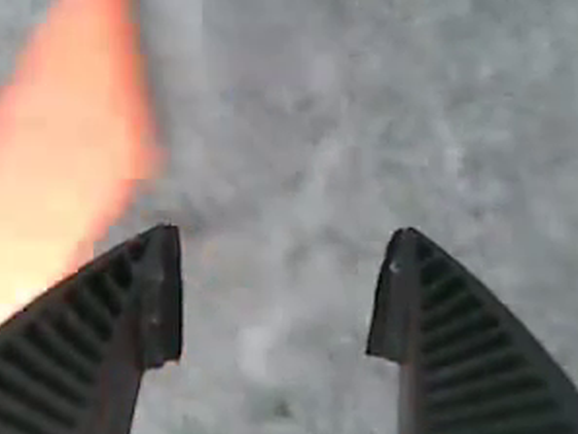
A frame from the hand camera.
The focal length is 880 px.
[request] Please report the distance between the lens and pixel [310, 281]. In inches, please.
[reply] 6.6 inches.
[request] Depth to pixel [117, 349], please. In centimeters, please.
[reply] 10.6 centimeters.
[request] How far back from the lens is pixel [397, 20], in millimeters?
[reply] 153 millimeters.
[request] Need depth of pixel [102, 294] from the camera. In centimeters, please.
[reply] 11.3 centimeters.
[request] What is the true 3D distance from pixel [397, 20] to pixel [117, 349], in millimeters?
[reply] 79 millimeters.
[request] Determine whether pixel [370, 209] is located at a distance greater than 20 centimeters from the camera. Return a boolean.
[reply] False
